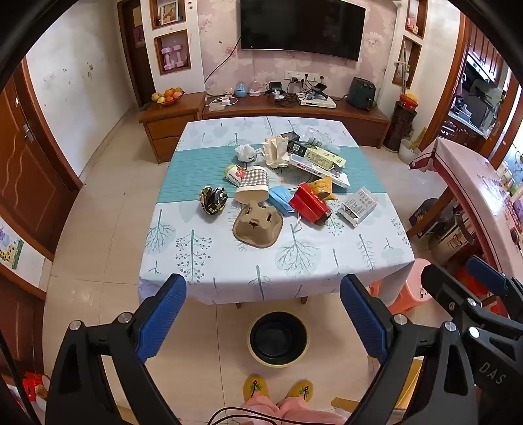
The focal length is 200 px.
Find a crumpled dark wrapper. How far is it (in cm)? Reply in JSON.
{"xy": [213, 199], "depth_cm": 44.2}
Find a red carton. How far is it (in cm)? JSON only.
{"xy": [309, 202], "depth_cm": 44.0}
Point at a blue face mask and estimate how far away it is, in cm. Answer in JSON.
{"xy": [280, 198], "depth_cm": 46.9}
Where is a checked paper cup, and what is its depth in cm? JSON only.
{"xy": [253, 186], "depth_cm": 45.9}
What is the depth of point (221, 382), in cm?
73.5
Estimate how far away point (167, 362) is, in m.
0.760
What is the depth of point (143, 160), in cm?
163.7
